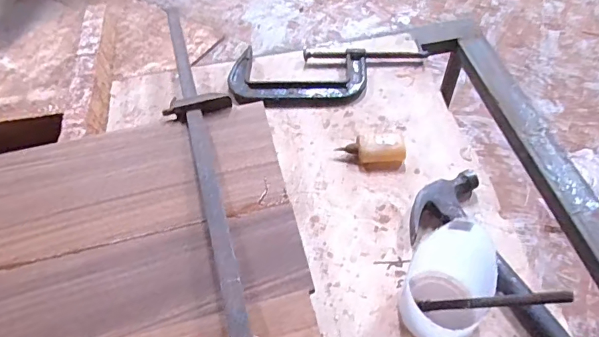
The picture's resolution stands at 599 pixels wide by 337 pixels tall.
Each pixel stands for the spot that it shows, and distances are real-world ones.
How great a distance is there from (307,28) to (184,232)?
163.6 centimetres

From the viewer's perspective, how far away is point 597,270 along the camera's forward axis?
2.018 feet

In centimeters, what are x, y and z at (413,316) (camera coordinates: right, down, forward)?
(12.5, 16.2, 50.2)

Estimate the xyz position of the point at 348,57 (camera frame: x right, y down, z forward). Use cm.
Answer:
(8.6, -19.6, 80.6)

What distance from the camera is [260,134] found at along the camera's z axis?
0.64m

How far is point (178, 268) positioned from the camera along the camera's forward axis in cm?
52.6

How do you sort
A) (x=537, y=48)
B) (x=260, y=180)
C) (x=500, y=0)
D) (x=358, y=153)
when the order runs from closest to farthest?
(x=260, y=180)
(x=358, y=153)
(x=537, y=48)
(x=500, y=0)

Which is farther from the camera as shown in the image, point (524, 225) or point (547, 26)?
point (547, 26)

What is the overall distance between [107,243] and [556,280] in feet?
4.08

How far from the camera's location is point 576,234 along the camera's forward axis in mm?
643

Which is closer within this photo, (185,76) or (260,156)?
(260,156)

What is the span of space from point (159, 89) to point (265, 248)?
41.6 centimetres

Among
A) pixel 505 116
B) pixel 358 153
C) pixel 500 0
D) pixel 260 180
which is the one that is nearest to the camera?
pixel 260 180

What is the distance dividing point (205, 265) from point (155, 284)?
0.196ft

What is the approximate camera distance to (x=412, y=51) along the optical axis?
834mm

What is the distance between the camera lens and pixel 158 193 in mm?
589

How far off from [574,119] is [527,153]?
1.16m

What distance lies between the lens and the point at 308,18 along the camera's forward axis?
2.07 m

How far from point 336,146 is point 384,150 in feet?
0.26

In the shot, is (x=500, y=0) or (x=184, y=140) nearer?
(x=184, y=140)

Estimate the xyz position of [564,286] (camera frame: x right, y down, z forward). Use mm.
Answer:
(745, 332, 1287)

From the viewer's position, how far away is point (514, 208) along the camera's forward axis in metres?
1.47

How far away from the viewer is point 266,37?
78.73 inches
